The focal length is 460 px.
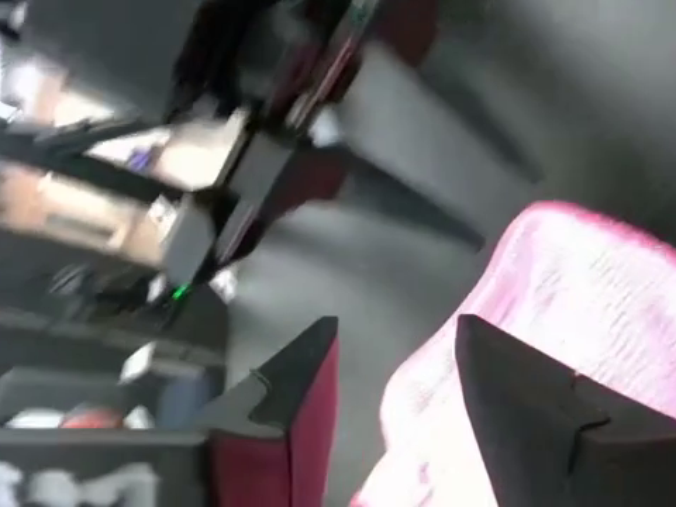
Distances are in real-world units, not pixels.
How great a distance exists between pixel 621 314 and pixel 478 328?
0.090 meters

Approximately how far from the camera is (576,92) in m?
0.206

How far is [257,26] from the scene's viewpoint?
0.466 feet

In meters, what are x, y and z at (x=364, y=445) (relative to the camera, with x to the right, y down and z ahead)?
(0.015, 0.110, 0.260)

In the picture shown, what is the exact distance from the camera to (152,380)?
1.798m

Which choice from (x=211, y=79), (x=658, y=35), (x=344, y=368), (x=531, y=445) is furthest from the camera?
(x=344, y=368)

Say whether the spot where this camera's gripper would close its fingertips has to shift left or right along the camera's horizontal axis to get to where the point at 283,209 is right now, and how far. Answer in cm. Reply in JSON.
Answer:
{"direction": "left", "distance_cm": 3.4}

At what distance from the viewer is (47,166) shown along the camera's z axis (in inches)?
19.42

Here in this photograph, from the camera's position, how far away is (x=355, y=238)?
337 millimetres

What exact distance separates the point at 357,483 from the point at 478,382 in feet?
0.647

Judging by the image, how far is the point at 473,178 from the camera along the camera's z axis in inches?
9.78

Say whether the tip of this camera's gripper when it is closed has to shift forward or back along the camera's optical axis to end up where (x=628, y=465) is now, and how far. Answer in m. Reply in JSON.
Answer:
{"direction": "back", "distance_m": 0.060}

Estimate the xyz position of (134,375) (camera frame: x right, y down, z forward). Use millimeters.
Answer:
(-742, 445, 1680)

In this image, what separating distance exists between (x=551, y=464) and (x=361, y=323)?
0.236m

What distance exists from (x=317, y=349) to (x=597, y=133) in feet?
0.564

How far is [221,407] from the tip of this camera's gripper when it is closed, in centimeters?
5.5

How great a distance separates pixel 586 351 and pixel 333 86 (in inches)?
5.20

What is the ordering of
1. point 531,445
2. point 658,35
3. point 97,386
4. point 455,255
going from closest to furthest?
point 531,445 < point 658,35 < point 455,255 < point 97,386

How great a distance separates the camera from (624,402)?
0.206 feet

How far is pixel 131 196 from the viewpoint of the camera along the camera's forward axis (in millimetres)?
537

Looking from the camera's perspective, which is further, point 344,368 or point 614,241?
point 344,368

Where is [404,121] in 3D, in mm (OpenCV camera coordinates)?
(48, -94, 325)

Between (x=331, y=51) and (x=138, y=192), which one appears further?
(x=138, y=192)

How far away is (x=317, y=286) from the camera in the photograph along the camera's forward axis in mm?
364

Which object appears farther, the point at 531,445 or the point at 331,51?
the point at 331,51

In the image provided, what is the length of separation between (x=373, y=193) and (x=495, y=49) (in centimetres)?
16.1

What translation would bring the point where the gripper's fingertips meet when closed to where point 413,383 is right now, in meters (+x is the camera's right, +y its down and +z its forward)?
(0.022, 0.043, 0.109)
